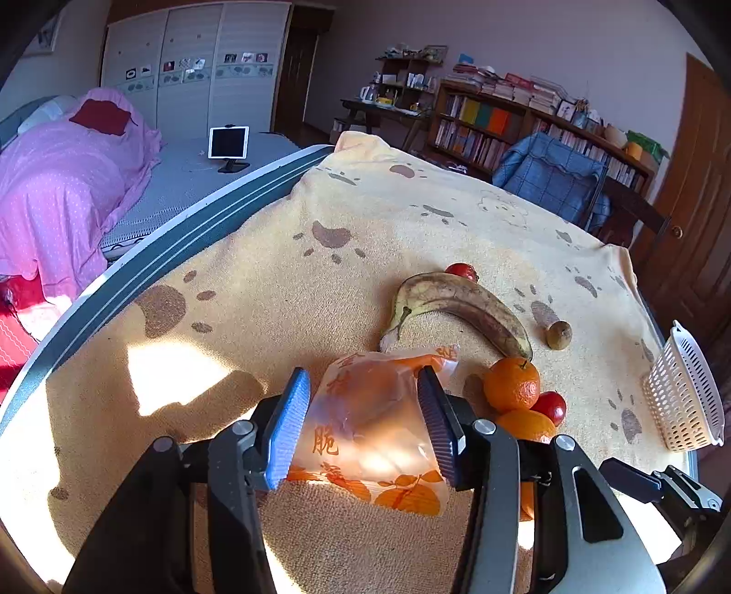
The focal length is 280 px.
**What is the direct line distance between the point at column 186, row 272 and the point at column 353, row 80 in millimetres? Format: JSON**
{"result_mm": 4051}

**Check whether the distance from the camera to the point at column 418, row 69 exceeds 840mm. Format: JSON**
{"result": true}

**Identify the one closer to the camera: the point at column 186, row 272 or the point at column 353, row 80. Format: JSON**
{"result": "point at column 186, row 272"}

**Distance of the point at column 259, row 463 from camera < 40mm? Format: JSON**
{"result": false}

